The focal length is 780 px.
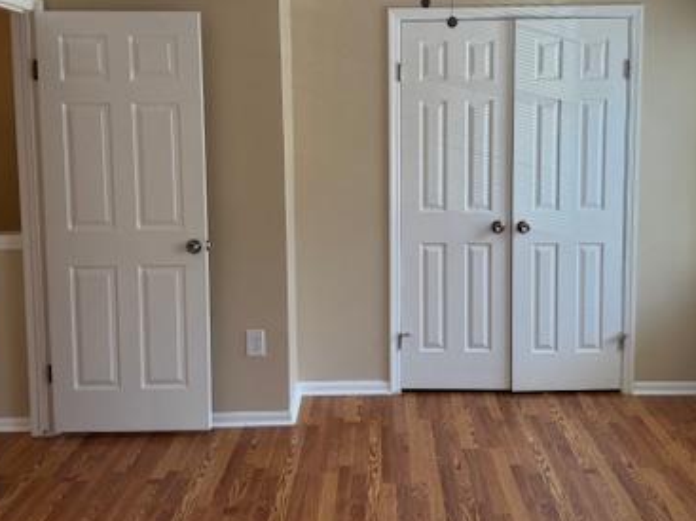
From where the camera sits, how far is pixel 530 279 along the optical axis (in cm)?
412

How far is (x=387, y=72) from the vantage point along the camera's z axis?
3.98m

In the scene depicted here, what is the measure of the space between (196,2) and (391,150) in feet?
3.93

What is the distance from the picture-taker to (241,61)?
12.0 ft

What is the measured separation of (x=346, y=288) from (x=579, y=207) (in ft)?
4.29

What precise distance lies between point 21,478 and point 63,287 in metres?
0.84

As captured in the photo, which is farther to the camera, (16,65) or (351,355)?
(351,355)

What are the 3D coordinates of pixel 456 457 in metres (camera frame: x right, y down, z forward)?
(0.48, 0.87, 3.50)

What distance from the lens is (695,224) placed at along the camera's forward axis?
13.1 ft

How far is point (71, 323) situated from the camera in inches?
148

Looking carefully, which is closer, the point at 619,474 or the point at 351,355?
the point at 619,474

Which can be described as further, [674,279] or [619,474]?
[674,279]

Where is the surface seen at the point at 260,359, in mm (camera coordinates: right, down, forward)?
(-419, 475, 3883)

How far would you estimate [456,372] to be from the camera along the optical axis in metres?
4.27

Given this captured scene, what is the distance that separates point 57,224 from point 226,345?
3.16 feet

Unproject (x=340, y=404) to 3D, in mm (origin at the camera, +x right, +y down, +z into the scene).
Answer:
(-34, 754, 4190)

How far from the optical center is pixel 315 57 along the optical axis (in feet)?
13.1

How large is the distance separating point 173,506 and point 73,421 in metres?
0.96

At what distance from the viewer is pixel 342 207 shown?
4.13 metres

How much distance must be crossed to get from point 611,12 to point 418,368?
6.99 feet

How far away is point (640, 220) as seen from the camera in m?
4.02
